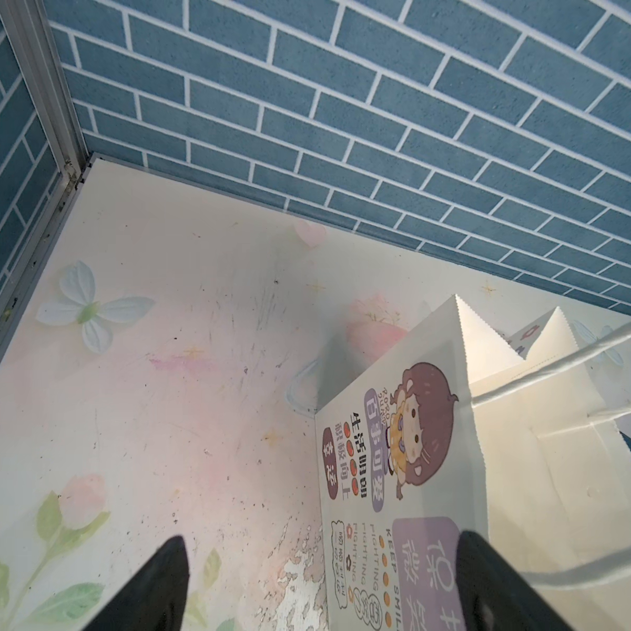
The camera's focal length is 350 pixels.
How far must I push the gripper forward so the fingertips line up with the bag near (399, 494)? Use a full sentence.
Along the gripper's pointing direction, the bag lies ahead of the fingertips by 4.4 inches.
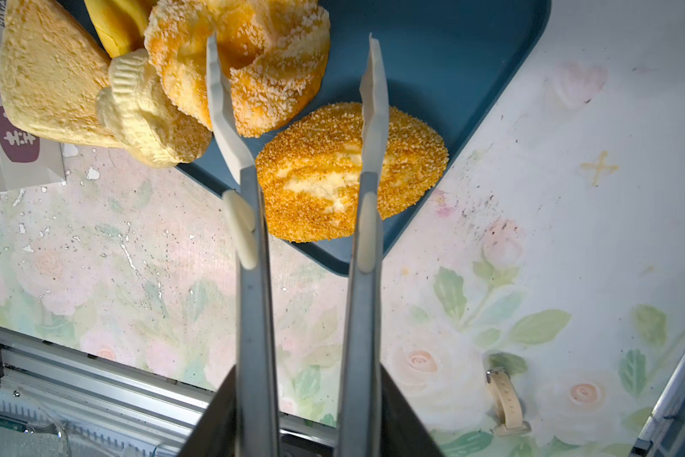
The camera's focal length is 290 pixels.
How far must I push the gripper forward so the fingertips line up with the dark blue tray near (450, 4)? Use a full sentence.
Along the gripper's pointing direction, the dark blue tray lies ahead of the fingertips by 8.1 inches.
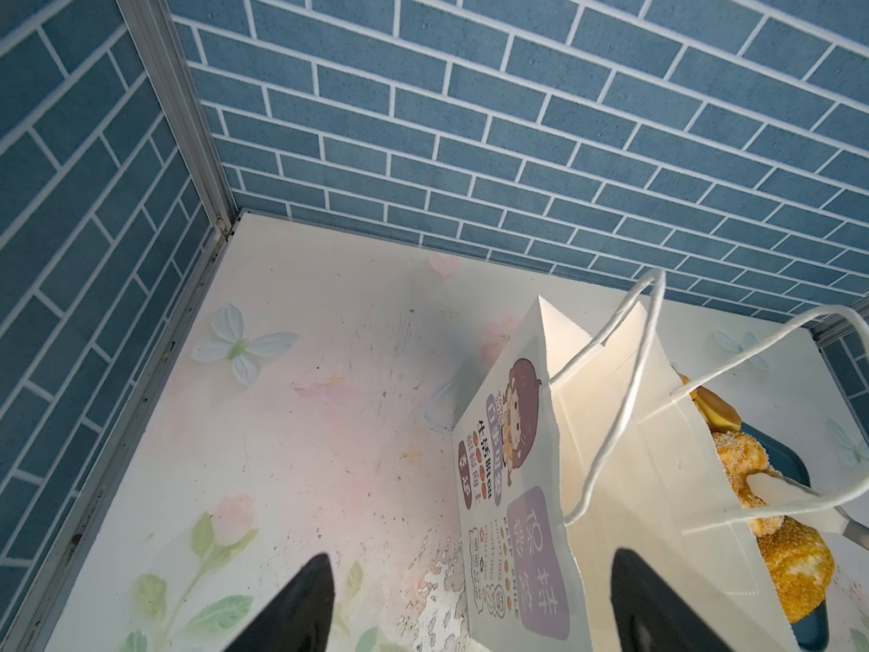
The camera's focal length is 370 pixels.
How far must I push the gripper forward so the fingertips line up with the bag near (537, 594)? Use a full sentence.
Along the gripper's pointing direction, the bag lies ahead of the fingertips by 2.9 inches.
